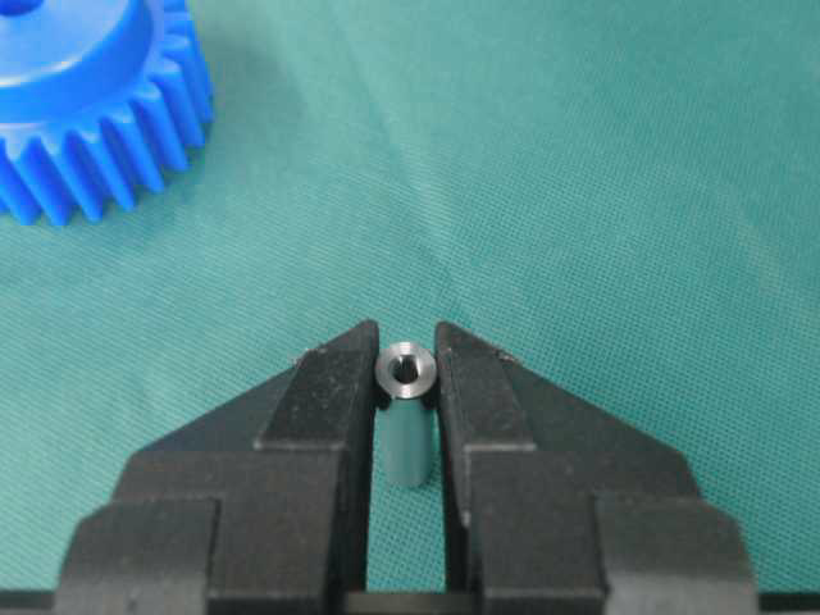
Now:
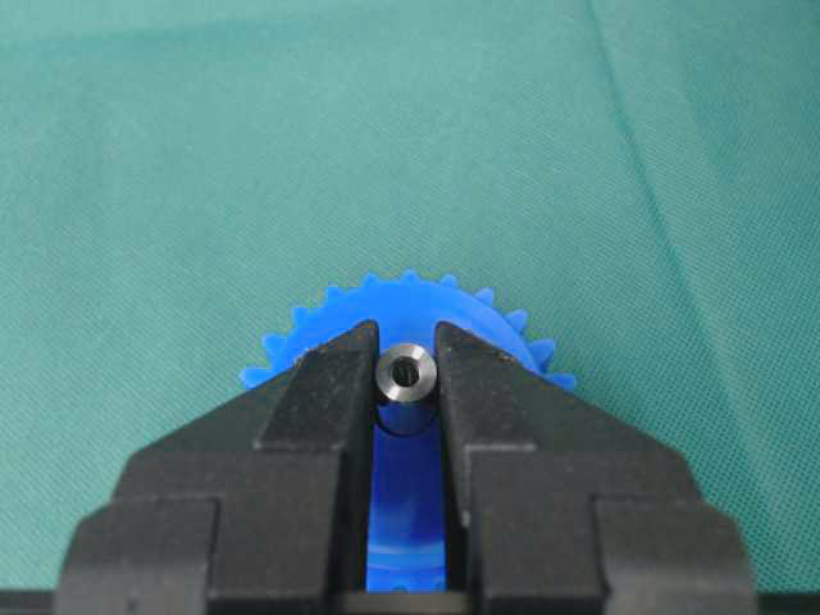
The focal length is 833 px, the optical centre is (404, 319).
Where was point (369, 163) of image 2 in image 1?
out of view
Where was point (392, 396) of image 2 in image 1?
moved
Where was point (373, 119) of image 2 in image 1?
out of view
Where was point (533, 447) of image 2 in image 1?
on the gripper
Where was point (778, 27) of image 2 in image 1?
out of view
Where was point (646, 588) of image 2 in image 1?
on the gripper
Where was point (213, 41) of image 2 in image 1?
out of view
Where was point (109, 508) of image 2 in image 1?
on the gripper
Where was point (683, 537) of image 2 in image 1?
on the gripper
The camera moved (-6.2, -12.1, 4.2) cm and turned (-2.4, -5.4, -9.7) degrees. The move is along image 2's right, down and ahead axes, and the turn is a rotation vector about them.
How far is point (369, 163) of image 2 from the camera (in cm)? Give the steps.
Match in image 1: out of view, so can't triangulate
Depth by eye ~ 25.3 cm
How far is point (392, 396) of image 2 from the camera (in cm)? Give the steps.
Match in image 1: it moved, so can't triangulate
Depth by eye ~ 13.6 cm
